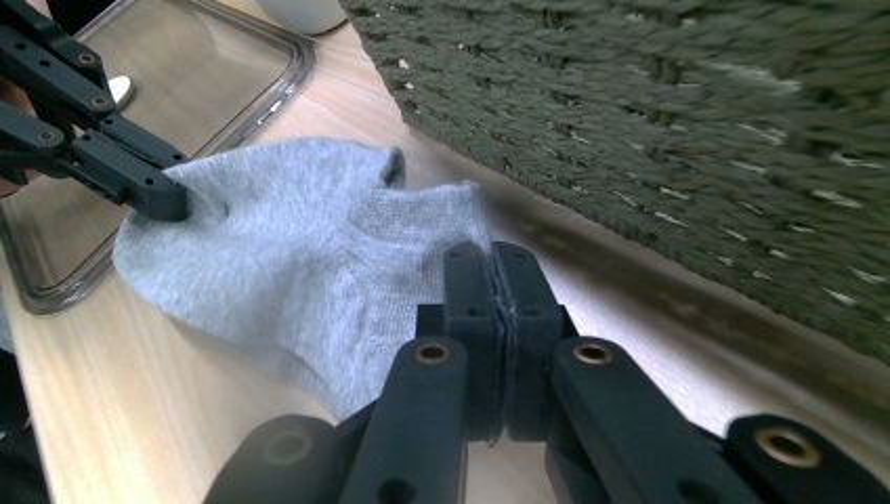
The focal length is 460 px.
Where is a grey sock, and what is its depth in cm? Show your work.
Position in the image: (294, 269)
Endpoints: (238, 346), (359, 144)
Apparent size = sqrt((359 - 238)^2 + (346 - 144)^2) = 235 px
True size: about 8.6 cm
Depth = focal length * true size / apparent size = 460 * 8.6 / 235 = 16.8 cm
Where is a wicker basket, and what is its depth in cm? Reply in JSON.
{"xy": [687, 114], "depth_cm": 9.1}
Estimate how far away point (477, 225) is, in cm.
14.2
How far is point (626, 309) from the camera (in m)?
0.132
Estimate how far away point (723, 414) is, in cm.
11.2
